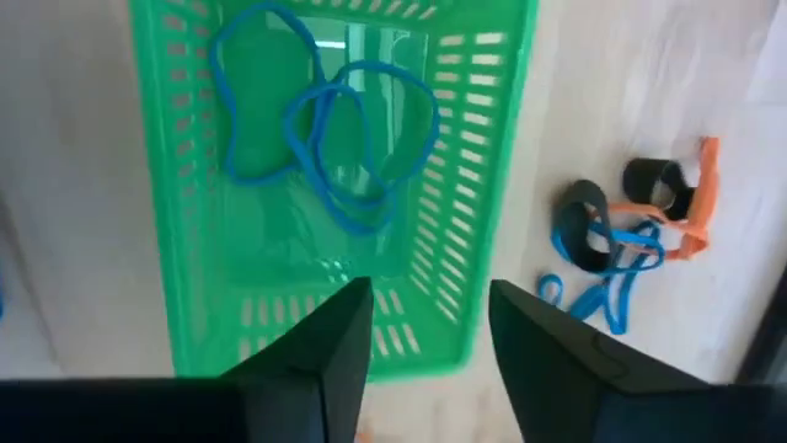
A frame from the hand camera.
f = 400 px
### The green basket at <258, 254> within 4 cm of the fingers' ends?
no

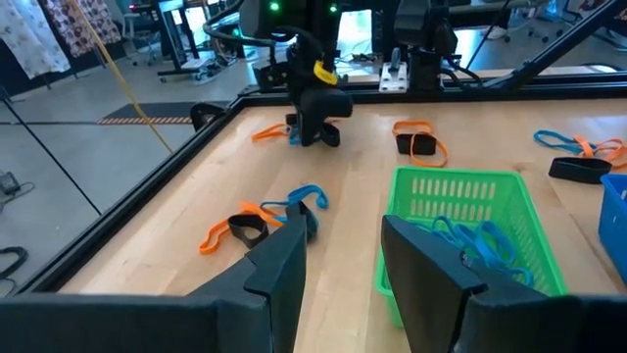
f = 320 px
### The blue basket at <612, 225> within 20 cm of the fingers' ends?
no

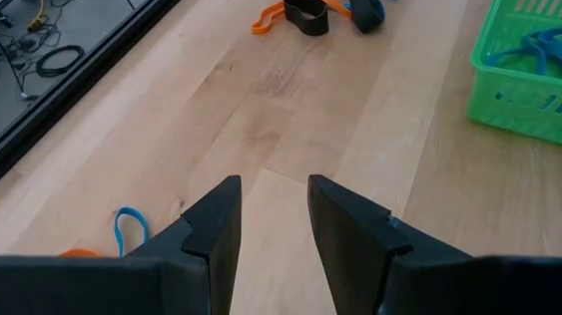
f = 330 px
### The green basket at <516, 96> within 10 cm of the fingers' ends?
no

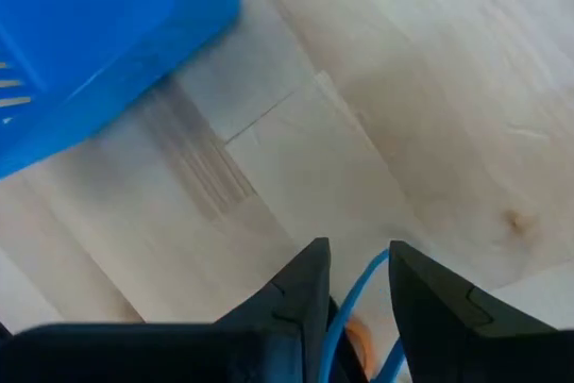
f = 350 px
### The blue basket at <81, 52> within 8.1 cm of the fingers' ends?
no

